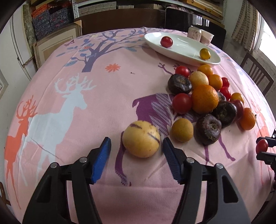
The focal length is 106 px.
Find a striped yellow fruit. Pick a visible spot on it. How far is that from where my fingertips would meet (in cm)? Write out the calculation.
Where the fingertips would meet: pixel (136, 141), depth ≈ 13.1 cm
Striped yellow fruit: pixel (141, 139), depth ≈ 9.5 cm
Forward = object depth - fingertip depth = 9.5 - 13.1 = -3.6 cm
Right of the fingertips ≈ 0.5 cm
Down from the fingertips ≈ -1.2 cm
Distance = sqrt(forward^2 + right^2 + down^2) = sqrt((-3.6)^2 + 0.5^2 + (-1.2)^2) = 3.8 cm
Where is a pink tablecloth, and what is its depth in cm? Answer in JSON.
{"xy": [103, 107], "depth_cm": 15.1}
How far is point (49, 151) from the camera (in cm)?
10.3
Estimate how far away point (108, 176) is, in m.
0.099
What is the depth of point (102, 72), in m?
0.199
